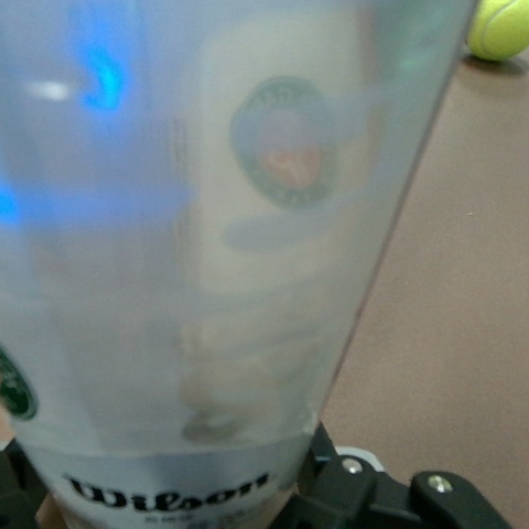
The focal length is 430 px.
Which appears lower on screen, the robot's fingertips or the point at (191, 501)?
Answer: The point at (191, 501)
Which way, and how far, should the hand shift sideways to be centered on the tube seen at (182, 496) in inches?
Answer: Right 0.2 inches
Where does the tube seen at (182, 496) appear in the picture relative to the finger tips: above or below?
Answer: Below
